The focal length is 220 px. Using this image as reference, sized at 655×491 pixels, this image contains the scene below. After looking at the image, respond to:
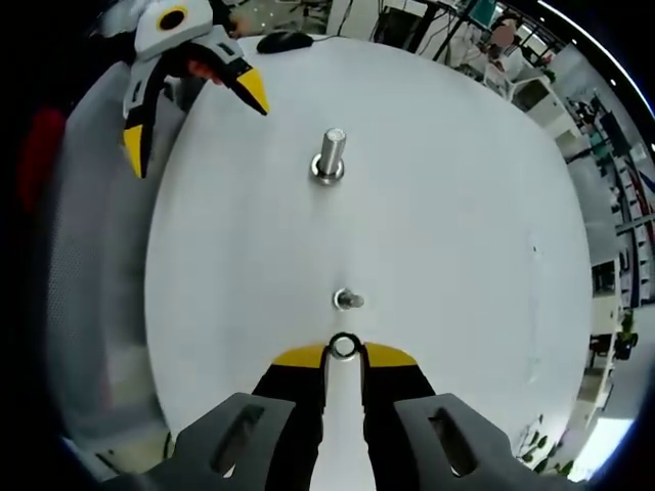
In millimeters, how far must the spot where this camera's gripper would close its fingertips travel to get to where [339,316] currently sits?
76

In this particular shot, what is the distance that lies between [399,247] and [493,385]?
26.8 centimetres

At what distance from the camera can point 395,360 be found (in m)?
0.082

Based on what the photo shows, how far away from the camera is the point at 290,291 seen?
0.199 meters

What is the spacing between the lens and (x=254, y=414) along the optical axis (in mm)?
48

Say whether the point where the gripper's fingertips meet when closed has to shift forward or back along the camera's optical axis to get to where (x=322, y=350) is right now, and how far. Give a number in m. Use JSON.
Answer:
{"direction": "back", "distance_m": 0.028}

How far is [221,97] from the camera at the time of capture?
0.232 m

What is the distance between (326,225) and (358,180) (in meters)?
0.065

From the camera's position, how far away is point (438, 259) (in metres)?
0.230

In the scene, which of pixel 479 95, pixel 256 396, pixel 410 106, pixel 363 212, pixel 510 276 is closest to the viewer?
pixel 256 396

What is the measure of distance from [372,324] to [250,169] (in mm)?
209

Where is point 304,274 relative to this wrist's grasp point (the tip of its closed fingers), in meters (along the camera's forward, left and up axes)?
(0.078, 0.033, 0.039)

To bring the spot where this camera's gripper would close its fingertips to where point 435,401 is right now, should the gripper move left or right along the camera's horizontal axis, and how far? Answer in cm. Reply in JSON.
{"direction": "right", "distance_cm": 2.8}

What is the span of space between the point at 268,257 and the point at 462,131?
1.202 ft

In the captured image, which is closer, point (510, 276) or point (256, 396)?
point (256, 396)

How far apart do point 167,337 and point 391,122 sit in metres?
0.388

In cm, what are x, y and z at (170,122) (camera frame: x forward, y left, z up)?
(20.1, 23.3, 18.2)

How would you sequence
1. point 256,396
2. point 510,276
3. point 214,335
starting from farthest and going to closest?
point 510,276 > point 214,335 > point 256,396

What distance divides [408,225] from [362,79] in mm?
262

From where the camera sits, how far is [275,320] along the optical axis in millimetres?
191

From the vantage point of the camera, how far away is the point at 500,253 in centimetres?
25.2

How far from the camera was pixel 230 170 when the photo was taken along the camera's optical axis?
212mm

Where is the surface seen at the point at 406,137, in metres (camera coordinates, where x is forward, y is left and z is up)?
(0.259, -0.099, 0.155)

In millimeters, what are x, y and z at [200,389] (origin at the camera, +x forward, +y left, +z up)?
(162, 143, -147)

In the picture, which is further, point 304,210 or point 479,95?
point 479,95

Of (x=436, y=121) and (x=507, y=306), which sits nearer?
(x=507, y=306)

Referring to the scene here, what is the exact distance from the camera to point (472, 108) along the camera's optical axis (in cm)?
31.8
